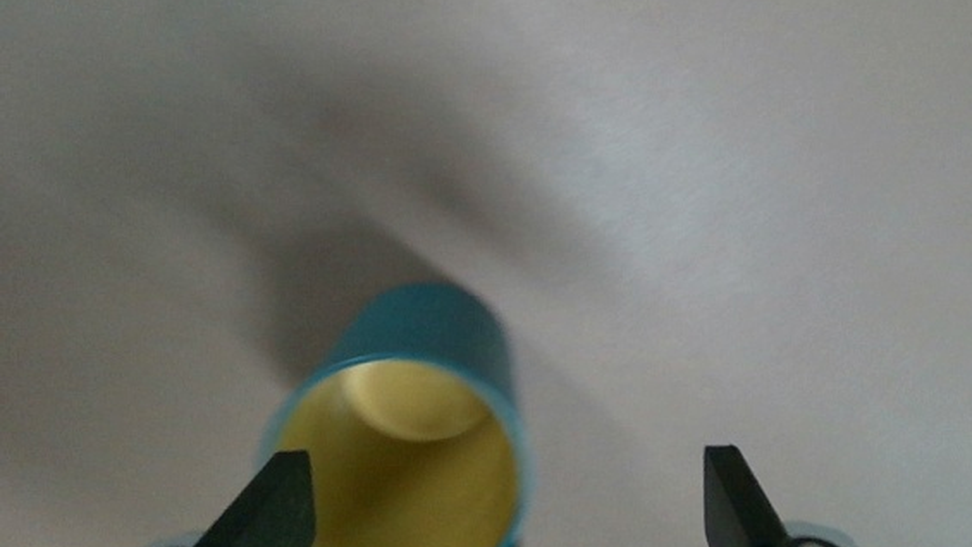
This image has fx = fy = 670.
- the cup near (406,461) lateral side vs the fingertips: left
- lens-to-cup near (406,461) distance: 27.8 cm
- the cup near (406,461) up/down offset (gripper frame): 5.7 cm down
